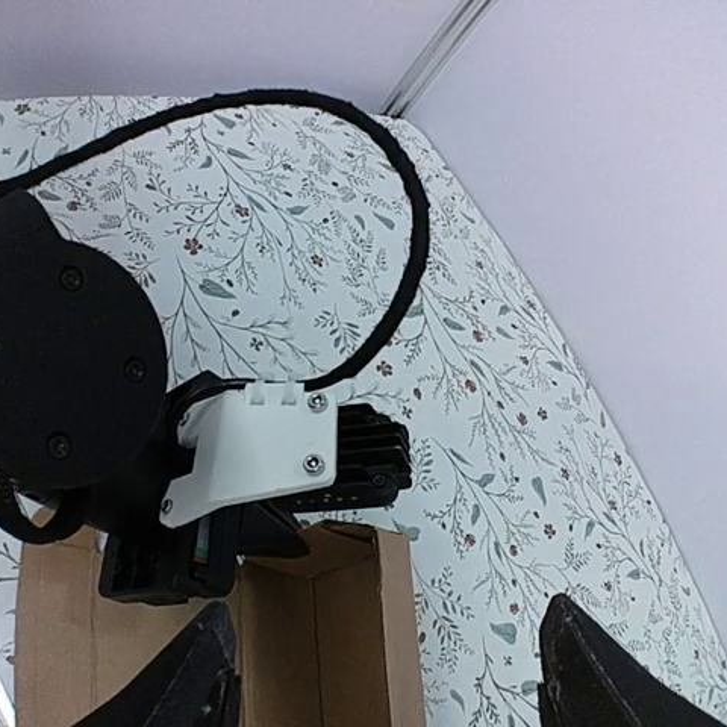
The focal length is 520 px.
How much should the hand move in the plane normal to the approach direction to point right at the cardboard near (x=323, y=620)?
4 centimeters to the left; 18 centimeters down
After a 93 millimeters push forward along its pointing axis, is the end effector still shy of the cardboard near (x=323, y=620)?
yes
